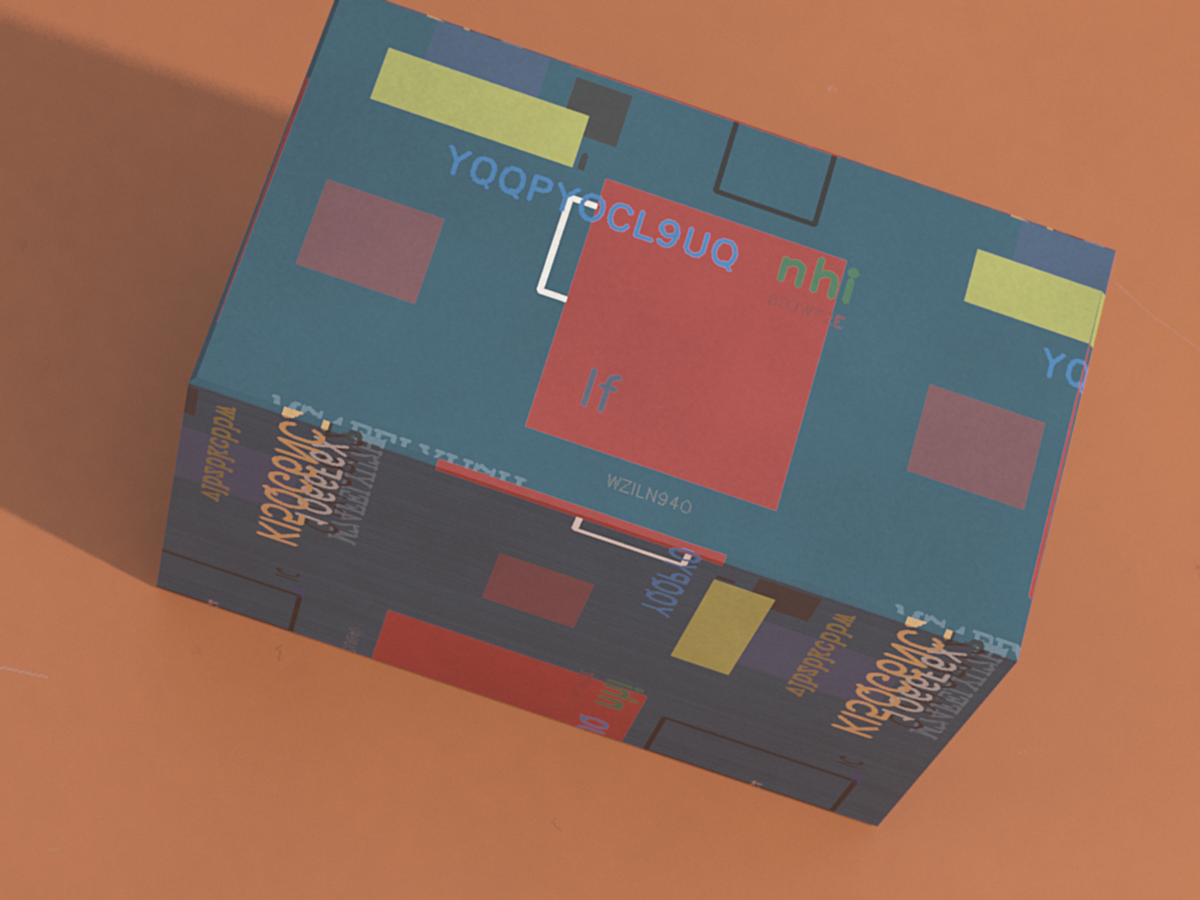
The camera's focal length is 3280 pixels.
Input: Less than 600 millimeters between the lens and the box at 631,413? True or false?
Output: True
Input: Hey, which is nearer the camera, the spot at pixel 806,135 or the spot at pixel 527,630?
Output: spot at pixel 527,630
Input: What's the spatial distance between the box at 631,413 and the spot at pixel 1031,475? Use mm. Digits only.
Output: 57
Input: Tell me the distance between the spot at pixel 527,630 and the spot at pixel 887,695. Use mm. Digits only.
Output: 54
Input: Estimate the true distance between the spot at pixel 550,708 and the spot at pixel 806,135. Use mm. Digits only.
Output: 117
